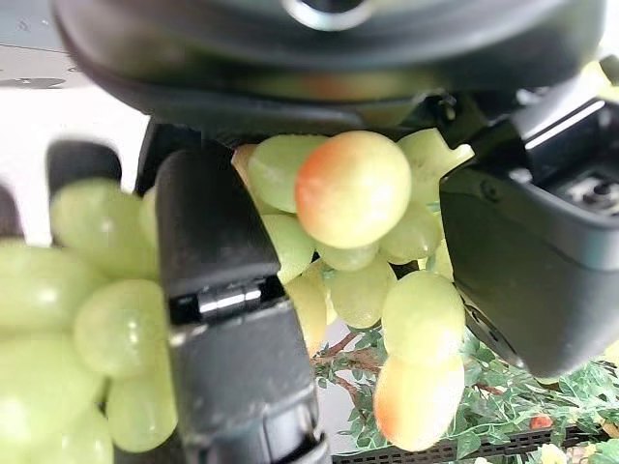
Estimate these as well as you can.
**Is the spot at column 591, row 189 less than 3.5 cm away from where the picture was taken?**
no

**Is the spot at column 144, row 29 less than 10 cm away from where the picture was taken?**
yes

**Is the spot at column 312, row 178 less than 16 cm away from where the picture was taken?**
yes

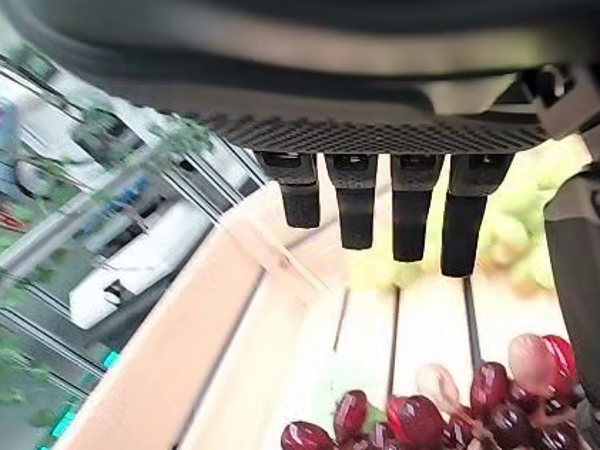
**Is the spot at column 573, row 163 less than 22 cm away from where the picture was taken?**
no

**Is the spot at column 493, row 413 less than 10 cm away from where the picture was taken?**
no

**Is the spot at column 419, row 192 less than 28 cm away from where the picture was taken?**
yes

